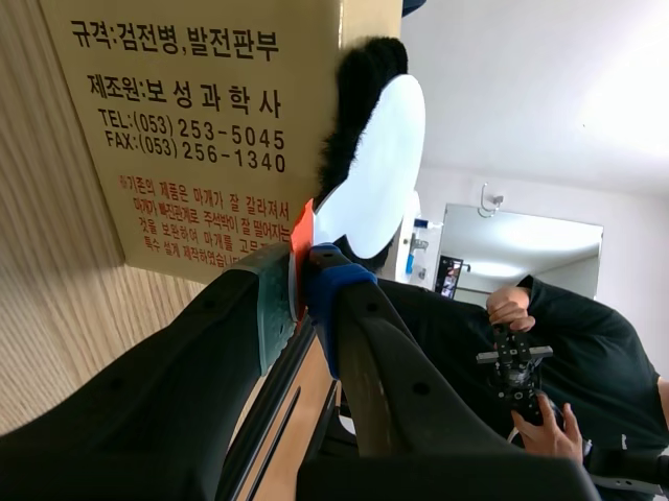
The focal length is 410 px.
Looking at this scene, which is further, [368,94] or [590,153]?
[590,153]

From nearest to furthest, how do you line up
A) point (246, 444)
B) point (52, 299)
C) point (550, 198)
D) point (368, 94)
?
point (368, 94)
point (52, 299)
point (246, 444)
point (550, 198)

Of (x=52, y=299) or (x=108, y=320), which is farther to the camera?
(x=108, y=320)

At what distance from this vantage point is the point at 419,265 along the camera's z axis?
105.23 inches

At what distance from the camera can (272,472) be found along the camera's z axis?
0.485 metres

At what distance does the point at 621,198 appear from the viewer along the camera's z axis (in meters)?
2.469

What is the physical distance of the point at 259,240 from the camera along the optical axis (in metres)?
0.154

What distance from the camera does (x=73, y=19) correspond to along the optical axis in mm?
129

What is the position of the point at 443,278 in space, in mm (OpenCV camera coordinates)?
(707, 206, 2820)

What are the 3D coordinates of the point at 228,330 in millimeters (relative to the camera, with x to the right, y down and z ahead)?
(-23, 17, 84)

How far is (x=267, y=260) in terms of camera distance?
0.354ft

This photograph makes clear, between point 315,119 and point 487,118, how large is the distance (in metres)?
2.129

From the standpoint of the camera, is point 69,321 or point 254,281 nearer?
point 254,281

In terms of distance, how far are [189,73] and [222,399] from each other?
0.099 metres

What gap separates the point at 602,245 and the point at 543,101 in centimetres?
117.0

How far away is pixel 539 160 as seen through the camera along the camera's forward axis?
230.2 centimetres

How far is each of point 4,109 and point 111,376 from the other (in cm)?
11.9

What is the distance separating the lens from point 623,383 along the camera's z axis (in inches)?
35.48

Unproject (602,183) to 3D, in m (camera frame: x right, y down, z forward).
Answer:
(1.547, -0.386, 2.392)

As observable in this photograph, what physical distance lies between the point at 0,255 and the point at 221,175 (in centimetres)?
8.1

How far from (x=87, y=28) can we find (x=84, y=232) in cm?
7.9

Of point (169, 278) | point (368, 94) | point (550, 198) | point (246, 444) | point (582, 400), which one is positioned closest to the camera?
point (368, 94)

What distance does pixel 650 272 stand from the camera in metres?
2.386
